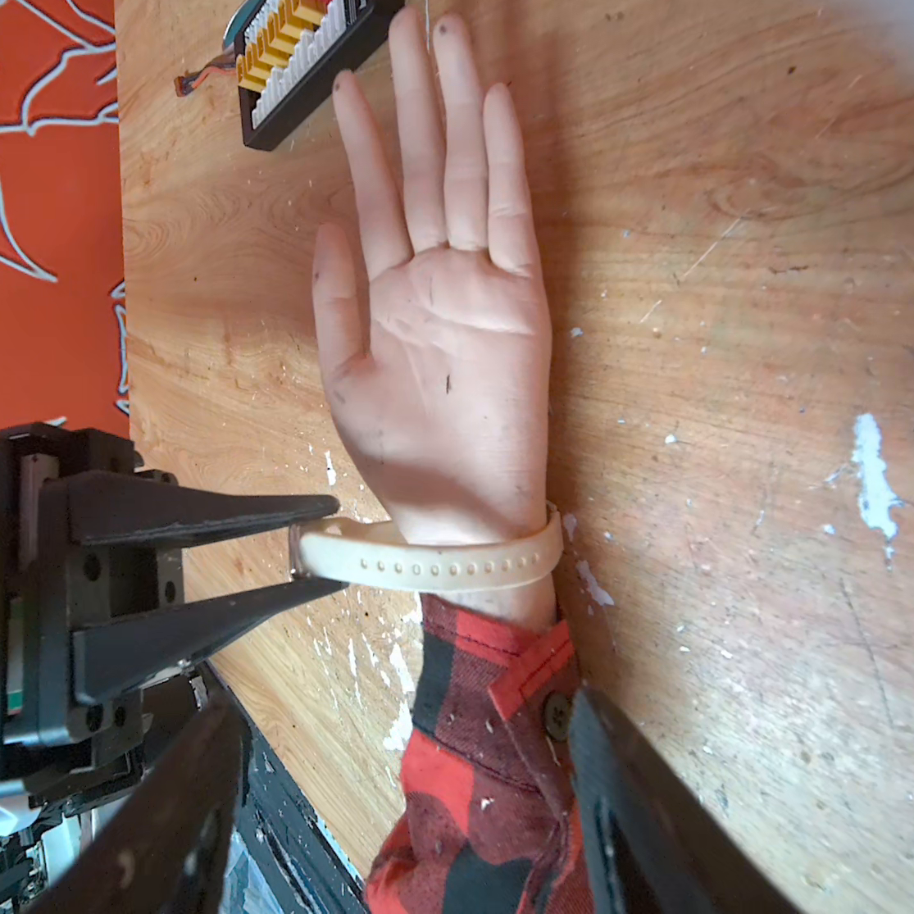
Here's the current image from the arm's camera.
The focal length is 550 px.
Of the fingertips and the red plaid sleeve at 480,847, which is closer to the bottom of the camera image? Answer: The red plaid sleeve at 480,847 is nearer the bottom of the camera image than the fingertips.
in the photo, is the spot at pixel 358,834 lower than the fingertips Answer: Yes.
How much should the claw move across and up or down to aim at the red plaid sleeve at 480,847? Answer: Shift 2.5 cm to the right and 12.1 cm down.
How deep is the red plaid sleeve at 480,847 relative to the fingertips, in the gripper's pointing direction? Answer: Approx. 4.4 cm.
